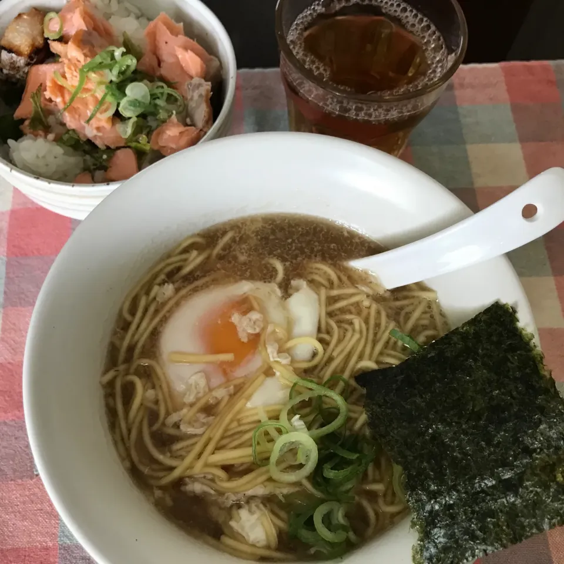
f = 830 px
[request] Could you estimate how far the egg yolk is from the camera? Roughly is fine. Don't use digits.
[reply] Fourteen inches
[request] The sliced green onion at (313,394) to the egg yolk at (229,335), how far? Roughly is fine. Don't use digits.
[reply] Two inches
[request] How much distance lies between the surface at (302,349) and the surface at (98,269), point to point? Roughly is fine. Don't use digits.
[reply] Four inches
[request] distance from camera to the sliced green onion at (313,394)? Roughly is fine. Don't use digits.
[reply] Fourteen inches
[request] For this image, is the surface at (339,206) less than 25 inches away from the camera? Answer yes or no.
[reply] Yes
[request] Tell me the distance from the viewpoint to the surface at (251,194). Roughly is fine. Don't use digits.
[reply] Fourteen inches
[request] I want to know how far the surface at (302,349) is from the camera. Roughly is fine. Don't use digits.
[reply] Fourteen inches
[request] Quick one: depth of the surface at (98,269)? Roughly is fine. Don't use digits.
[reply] Thirteen inches
